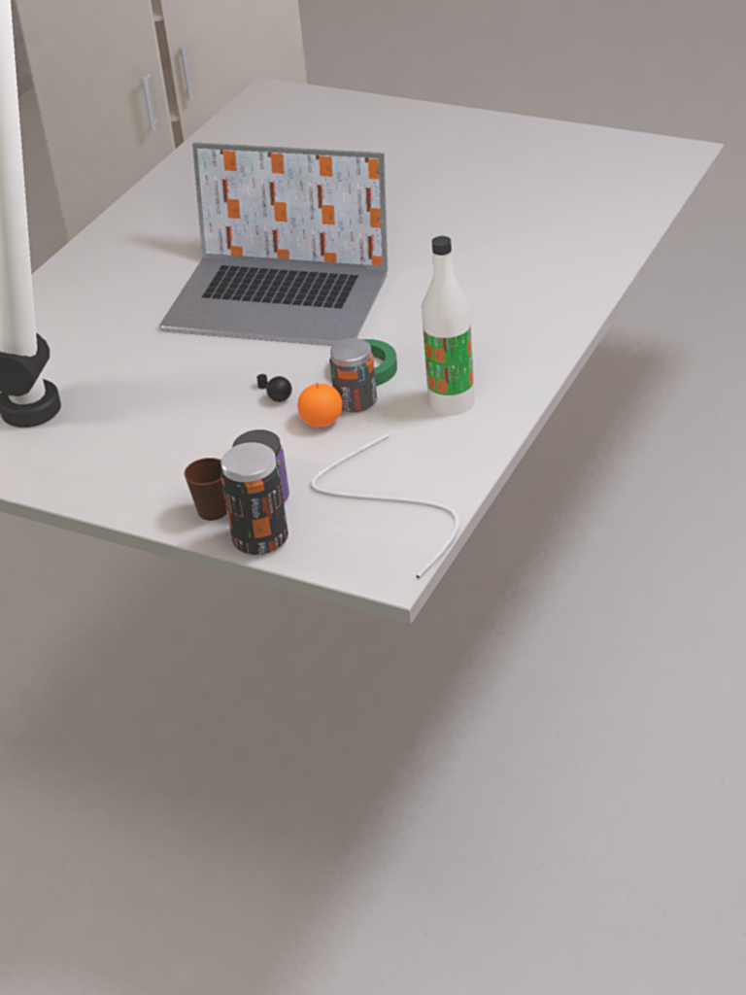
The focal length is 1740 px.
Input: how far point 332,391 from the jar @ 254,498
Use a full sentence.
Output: The jar @ 254,498 lies at a distance from point 332,391 of about 1.1 ft.
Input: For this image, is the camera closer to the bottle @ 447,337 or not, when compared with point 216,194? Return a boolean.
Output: True
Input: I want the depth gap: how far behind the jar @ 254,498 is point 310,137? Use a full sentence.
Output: Along the optical axis, point 310,137 lies beyond the jar @ 254,498 by 3.6 ft.
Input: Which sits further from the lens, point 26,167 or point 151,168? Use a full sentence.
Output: Of the two, point 151,168 and point 26,167, the farther is point 26,167.
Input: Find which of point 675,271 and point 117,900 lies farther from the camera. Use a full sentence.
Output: Of the two, point 675,271 and point 117,900, the farther is point 675,271.
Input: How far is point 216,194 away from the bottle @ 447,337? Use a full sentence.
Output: The estimated distance from the bottle @ 447,337 to point 216,194 is 2.2 ft.
